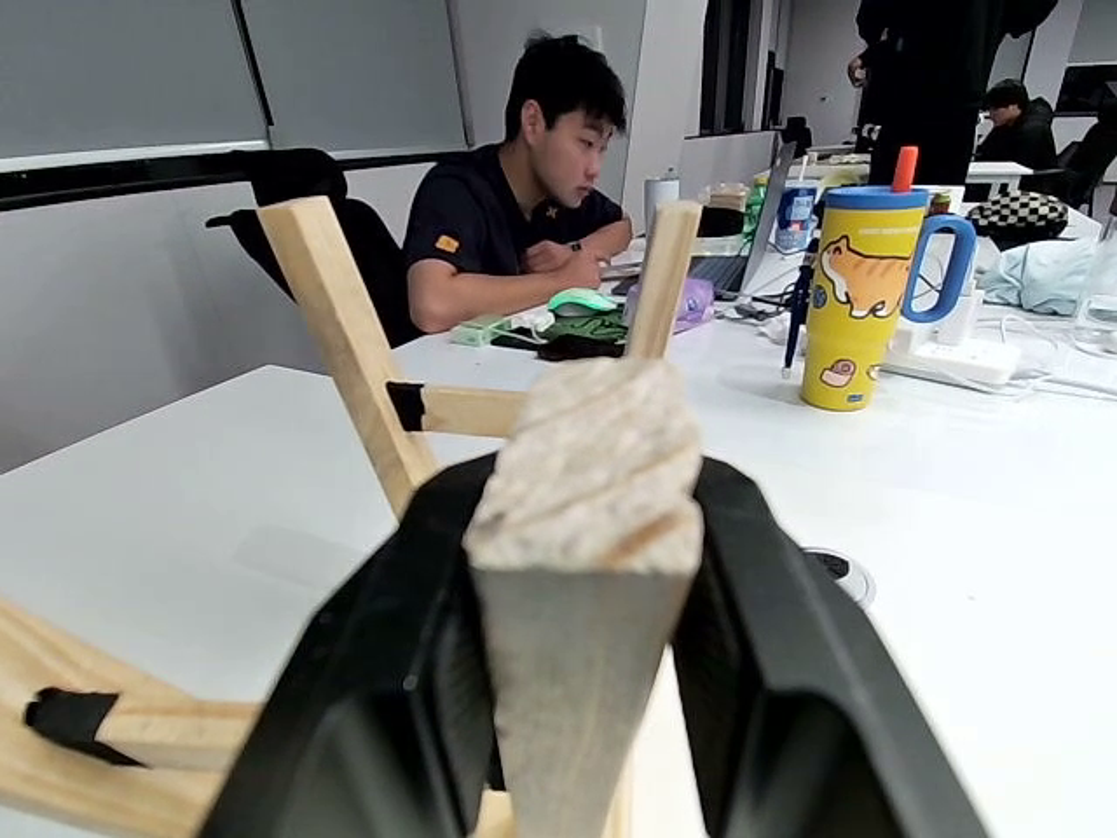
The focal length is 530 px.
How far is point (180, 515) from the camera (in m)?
0.452
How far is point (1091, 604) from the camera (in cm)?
31.3
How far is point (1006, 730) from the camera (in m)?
0.253
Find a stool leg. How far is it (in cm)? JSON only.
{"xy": [585, 473], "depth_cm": 6.7}
